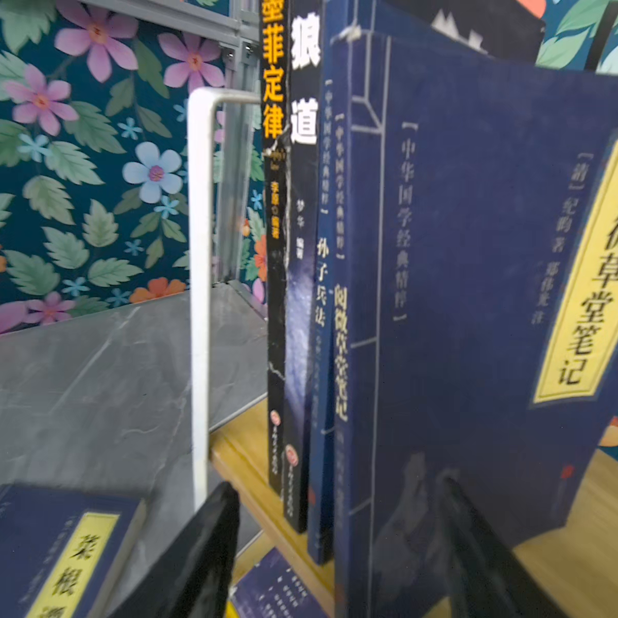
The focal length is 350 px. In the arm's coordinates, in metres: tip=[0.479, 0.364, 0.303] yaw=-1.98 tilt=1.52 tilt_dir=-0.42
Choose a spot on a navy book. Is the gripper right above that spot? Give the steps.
Navy book: pixel (485, 268)
Going straight down, the gripper lands: below the image
Offset right in the image ≈ 0.036 m
Offset up in the image ≈ 0.040 m
Image right, in the arm's axes = (cos(yaw), sin(yaw)) = (cos(-1.98), sin(-1.98)) = (-0.398, -0.917)
Image up, in the arm's axes = (-sin(yaw), cos(yaw)) = (0.917, -0.398)
Move = offset right * image right + offset up * image up = 0.036 * (-0.398, -0.917) + 0.040 * (0.917, -0.398) = (0.022, -0.049) m
New position = tip + move = (0.479, 0.364) + (0.022, -0.049) = (0.501, 0.315) m
Distance to move = sqrt(0.022^2 + (-0.049)^2) = 0.054 m
Lined up (within 0.02 m)? 0.054 >= 0.02, so no
